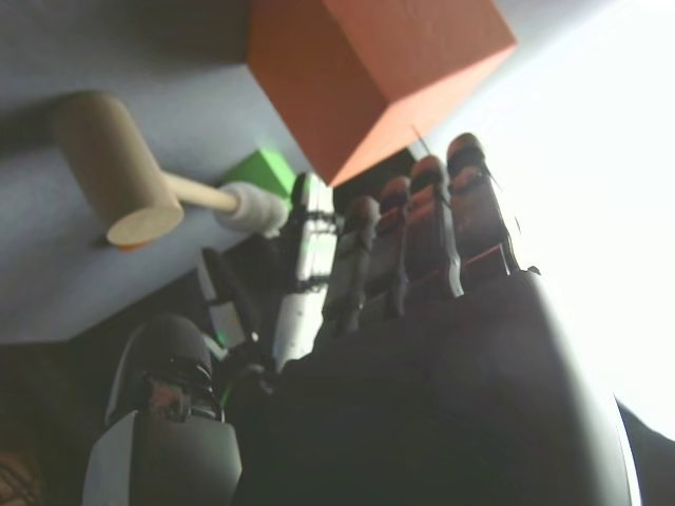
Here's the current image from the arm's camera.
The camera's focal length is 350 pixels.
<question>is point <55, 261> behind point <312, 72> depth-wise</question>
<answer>Yes.</answer>
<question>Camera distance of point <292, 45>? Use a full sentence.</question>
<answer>Point <292, 45> lies at roughly 19.0 cm from the camera.</answer>
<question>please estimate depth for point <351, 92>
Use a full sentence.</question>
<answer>The photo places point <351, 92> at a depth of 17.3 cm.</answer>
